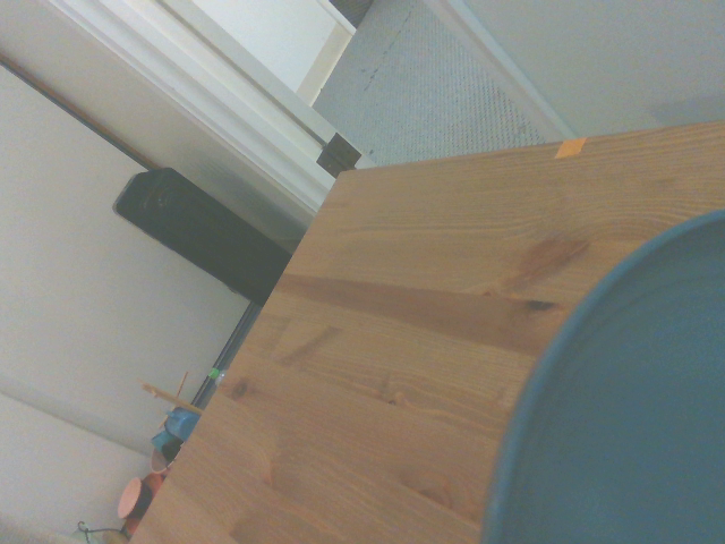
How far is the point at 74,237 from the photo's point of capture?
2.172m

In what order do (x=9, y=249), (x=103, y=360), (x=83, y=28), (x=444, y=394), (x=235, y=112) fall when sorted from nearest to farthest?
(x=444, y=394), (x=83, y=28), (x=235, y=112), (x=9, y=249), (x=103, y=360)

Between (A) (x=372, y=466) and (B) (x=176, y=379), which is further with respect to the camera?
(B) (x=176, y=379)

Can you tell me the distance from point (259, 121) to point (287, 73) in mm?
1704

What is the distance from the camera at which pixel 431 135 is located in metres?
2.347

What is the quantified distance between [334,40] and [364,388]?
129.69 inches

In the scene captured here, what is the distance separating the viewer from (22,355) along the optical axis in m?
2.112

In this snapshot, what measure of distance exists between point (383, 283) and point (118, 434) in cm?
200.8

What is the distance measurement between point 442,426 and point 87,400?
2.067m

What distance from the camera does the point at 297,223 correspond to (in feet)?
7.203

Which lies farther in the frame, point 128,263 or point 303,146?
point 128,263

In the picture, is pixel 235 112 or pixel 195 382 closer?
pixel 235 112

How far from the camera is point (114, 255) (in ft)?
7.385

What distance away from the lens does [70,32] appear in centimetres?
161.6

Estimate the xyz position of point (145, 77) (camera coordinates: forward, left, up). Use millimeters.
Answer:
(1658, 523, 464)

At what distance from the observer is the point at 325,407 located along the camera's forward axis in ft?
1.769

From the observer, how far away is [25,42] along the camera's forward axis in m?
1.850

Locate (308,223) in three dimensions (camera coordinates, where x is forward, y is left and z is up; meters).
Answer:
(2.123, 0.172, 0.147)

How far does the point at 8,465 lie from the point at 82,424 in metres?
0.236

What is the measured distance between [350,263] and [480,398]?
9.37 inches

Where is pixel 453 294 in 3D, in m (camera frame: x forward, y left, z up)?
(0.500, -0.065, -0.017)

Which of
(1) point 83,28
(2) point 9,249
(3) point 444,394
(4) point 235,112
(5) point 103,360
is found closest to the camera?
(3) point 444,394

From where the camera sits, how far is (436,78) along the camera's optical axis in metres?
2.574
